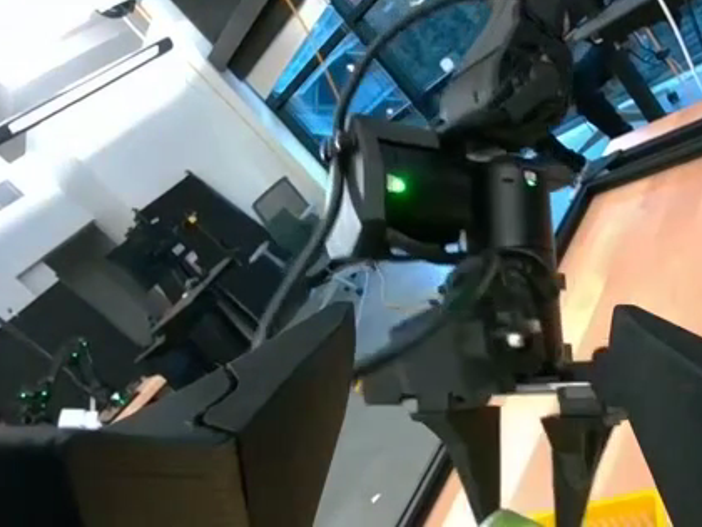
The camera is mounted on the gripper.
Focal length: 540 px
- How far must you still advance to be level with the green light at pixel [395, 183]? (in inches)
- 6.2 in
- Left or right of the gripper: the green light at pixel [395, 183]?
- Left
